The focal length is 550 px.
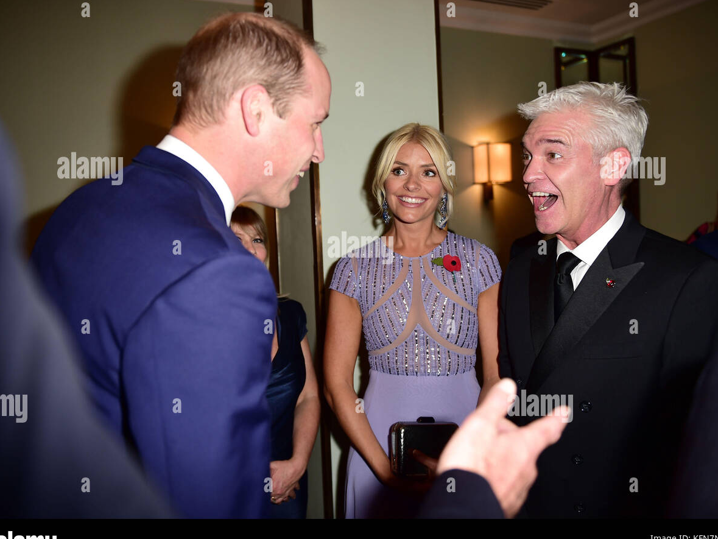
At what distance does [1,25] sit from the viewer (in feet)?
9.67

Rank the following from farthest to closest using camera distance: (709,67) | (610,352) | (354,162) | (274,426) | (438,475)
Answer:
(709,67), (354,162), (274,426), (610,352), (438,475)

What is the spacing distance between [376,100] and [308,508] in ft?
4.94

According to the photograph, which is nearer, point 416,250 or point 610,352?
point 610,352

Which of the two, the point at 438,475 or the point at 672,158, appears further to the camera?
the point at 672,158

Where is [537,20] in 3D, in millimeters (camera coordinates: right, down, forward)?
(1415, -1974, 4401)

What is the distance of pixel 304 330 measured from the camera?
1.78 meters

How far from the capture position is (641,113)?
1.29 meters

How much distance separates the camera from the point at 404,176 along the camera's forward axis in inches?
67.5

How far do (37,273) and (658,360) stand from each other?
107 cm

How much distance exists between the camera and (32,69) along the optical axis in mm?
3005

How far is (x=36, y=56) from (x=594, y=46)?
413 cm

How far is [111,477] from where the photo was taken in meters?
0.50

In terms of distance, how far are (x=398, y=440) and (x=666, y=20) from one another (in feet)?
14.3

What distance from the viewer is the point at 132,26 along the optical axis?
3180 mm

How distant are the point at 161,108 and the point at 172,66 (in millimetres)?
262

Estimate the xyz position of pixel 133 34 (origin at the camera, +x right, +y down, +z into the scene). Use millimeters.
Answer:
(-1288, -1343, 3179)

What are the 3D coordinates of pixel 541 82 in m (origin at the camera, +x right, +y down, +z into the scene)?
(1.47, -1.51, 4.46)

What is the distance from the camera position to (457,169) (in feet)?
13.9

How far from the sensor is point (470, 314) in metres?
1.69

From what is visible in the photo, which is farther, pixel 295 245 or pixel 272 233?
pixel 272 233

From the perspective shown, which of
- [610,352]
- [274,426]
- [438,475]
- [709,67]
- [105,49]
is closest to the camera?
[438,475]

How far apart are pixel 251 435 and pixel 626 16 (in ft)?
15.9
